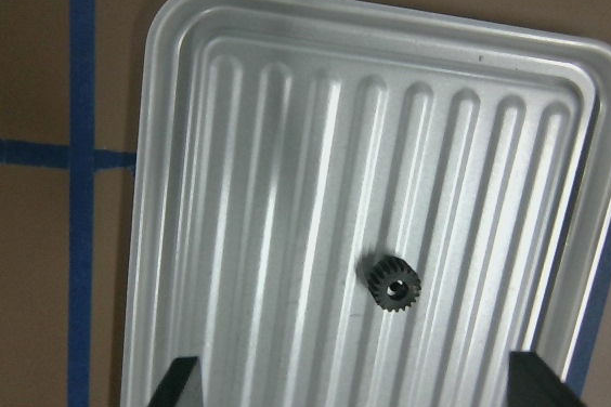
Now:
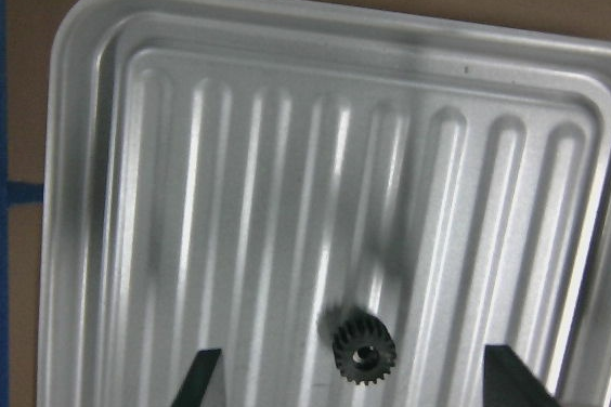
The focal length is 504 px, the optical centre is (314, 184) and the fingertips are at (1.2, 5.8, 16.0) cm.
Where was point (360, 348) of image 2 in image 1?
[392, 283]
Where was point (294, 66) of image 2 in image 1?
[343, 54]
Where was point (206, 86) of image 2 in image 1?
[270, 69]
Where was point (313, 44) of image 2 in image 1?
[359, 36]
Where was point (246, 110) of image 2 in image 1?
[303, 90]
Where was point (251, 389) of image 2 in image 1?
[300, 320]
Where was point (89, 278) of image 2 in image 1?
[166, 233]
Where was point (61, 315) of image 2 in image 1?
[145, 263]
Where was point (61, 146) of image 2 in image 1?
[150, 119]
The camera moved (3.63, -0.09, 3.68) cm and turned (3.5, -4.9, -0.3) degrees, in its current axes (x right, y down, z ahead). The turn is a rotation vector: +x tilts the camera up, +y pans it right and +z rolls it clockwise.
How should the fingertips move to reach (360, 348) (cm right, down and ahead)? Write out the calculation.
Same point in image 1: (392, 283)
Lens distortion: small
Without the rotation = (392, 283) rotated by (-3.5, 4.9, 0.3) degrees = (438, 318)
Disparity in x = 438 - 360 = 78 px
Pixels from centre = 438 - 314 = 124 px
Depth = (focal length * move right - pixels from centre * move ahead) / disparity = (504 * 3.63 - 124 * 3.68) / 78 = (1829.52 - 456.32) / 78 = 1373.2 / 78 = 17.6 cm
Right of the camera = (x - centre x) * depth / focal length = (360 - 314) * 17.6 / 504 = 1.6 cm
Down from the camera = (y - centre y) * depth / focal length = (348 - 184) * 17.6 / 504 = 5.7 cm
From the fingertips = (right, down, depth) - fingertips = (1.6, 5.7, 17.6) - (1.2, 5.8, 16.0) = (0.4, -0.1, 1.6) cm
Would closing now pinch that exact spot? no
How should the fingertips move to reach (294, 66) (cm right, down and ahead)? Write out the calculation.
Same point in image 1: (343, 54)
Lens distortion: small
Without the rotation = (343, 54) rotated by (-3.5, 4.9, 0.3) degrees = (386, 86)
Disparity in x = 386 - 294 = 92 px
Pixels from centre = 386 - 314 = 72 px
Depth = (focal length * move right - pixels from centre * move ahead) / disparity = (504 * 3.63 - 72 * 3.68) / 92 = (1829.52 - 264.96) / 92 = 1564.56 / 92 = 17.0 cm
Right of the camera = (x - centre x) * depth / focal length = (294 - 314) * 17.0 / 504 = -0.7 cm
Down from the camera = (y - centre y) * depth / focal length = (66 - 184) * 17.0 / 504 = -4.0 cm
From the fingertips = (right, down, depth) - fingertips = (-0.7, -4.0, 17.0) - (1.2, 5.8, 16.0) = (-1.9, -9.8, 1.0) cm
Would closing now pinch that exact spot? no
